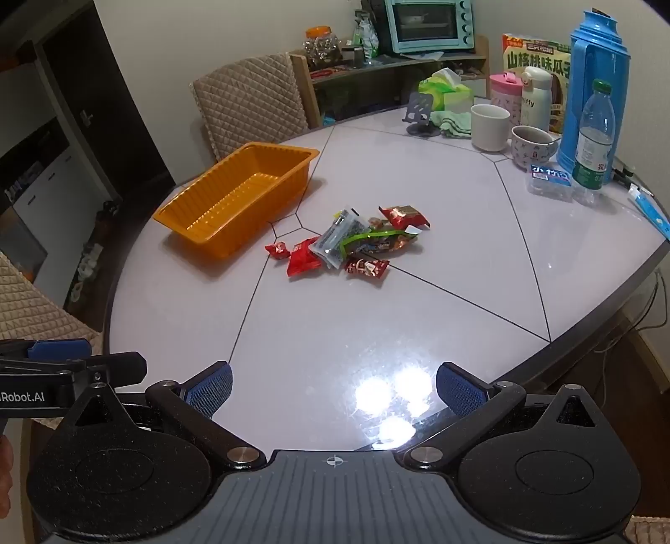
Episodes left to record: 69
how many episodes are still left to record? 69 episodes
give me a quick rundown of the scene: A gripper with two open jaws faces a glossy white table with a small pile of wrapped snacks and an empty orange basket. Mugs, bottles and other household items are grouped at the far right side. Behind the table there's a shelf with a teal toaster oven, plus a dark doorway on the left.
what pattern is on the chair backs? quilted diamond pattern
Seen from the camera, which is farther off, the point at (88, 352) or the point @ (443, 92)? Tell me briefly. It would be the point @ (443, 92).
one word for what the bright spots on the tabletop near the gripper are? glare
